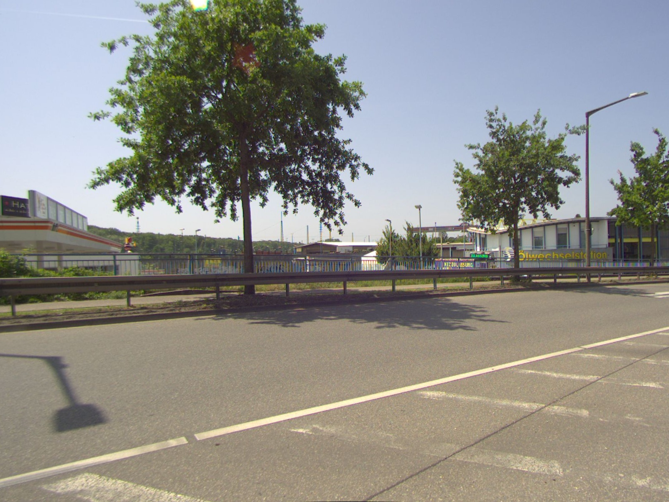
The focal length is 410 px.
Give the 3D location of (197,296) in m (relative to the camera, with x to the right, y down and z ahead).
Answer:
(-3.84, 1.22, 11.77)

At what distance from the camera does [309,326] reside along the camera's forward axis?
26.0 ft

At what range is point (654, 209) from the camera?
77.0ft

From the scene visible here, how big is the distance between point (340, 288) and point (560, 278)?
12838 mm

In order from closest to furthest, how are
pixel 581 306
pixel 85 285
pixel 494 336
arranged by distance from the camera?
1. pixel 494 336
2. pixel 85 285
3. pixel 581 306

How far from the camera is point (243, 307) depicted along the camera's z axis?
1008 cm

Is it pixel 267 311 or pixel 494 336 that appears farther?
pixel 267 311

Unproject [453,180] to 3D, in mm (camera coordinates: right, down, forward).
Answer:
(5225, -2972, 17918)

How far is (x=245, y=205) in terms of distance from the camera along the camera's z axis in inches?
445

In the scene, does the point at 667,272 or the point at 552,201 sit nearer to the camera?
the point at 552,201

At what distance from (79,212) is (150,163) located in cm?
1862

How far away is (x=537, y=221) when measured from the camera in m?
42.7

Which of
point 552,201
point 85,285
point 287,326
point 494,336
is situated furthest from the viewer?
point 552,201

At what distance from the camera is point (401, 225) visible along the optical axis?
45.3 meters

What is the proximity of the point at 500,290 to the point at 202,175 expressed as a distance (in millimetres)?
11126

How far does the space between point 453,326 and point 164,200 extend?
8.84 m

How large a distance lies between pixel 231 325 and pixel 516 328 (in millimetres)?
5604

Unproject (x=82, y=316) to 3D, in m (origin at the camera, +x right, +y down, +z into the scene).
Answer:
(-4.90, 1.24, 8.27)

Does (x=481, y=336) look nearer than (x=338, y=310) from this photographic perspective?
Yes

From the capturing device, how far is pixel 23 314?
26.0ft

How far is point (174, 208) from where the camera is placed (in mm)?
12982

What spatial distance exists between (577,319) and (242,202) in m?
8.75

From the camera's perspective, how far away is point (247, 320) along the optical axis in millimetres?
8686
